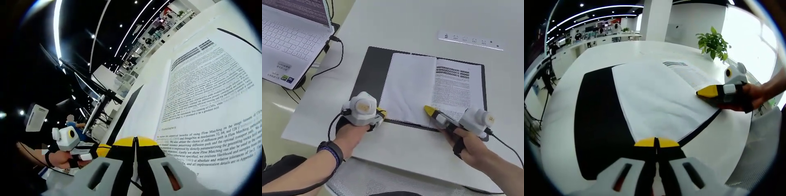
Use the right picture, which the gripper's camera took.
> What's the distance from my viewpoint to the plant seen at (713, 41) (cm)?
About 57.5 centimetres
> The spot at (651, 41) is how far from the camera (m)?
About 0.823 metres
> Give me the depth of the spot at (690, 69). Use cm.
About 32.8 centimetres
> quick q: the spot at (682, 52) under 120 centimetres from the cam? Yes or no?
Yes
